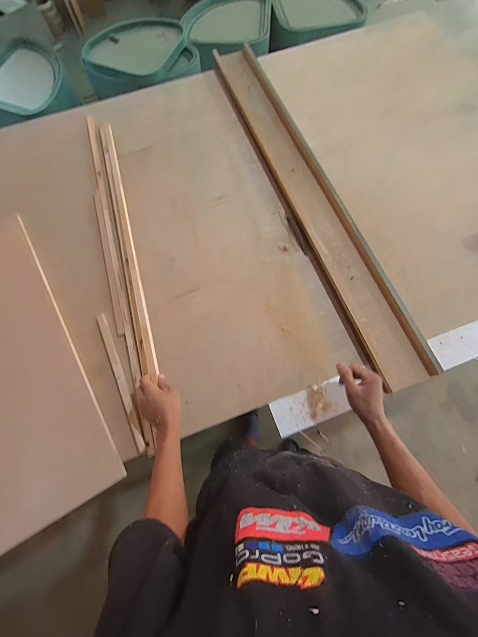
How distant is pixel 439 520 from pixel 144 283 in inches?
28.70

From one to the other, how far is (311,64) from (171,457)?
1.437 m

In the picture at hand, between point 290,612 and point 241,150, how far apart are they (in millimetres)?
1051

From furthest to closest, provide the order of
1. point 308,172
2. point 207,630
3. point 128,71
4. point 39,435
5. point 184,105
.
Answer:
point 128,71 > point 184,105 > point 308,172 > point 39,435 > point 207,630

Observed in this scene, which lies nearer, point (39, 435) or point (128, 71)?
point (39, 435)

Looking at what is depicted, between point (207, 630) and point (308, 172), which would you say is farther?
point (308, 172)

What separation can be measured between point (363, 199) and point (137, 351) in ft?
2.599

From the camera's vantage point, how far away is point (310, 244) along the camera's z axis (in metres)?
0.763

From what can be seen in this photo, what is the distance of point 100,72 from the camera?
160.6 centimetres

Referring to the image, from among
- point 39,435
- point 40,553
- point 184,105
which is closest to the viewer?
point 39,435

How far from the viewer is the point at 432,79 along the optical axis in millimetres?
916

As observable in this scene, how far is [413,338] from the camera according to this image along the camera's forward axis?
0.677m

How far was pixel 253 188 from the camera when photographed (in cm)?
85.2

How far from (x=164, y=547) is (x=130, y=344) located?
51.2 cm

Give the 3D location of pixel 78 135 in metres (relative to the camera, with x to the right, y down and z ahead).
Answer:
(-0.549, -0.627, 0.920)

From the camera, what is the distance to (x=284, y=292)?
0.752 meters

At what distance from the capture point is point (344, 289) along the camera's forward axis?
2.346 feet

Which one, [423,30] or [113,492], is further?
[113,492]

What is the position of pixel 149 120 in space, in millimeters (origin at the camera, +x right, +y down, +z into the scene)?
(-317, -700, 950)

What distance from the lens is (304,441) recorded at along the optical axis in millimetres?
1356

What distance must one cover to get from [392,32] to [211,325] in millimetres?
1372

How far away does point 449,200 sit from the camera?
793mm

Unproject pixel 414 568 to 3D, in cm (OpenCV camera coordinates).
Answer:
(14.2, 20.3, 21.8)
